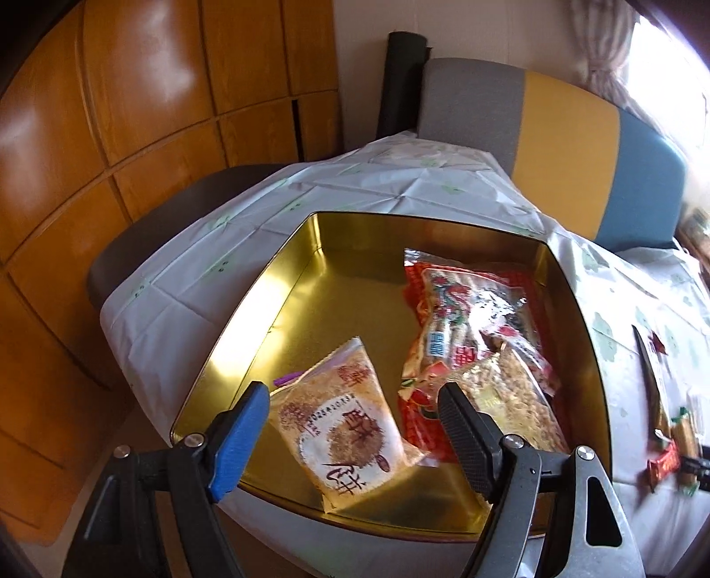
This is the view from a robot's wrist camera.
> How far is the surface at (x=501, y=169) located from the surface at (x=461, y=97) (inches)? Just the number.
12.3
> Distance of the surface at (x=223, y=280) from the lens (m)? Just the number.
0.307
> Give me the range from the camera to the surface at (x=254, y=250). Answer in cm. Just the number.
34.8
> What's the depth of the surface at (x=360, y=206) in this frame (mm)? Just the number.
412
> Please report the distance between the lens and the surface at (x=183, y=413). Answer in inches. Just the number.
5.2
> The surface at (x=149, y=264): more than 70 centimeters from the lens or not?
No.
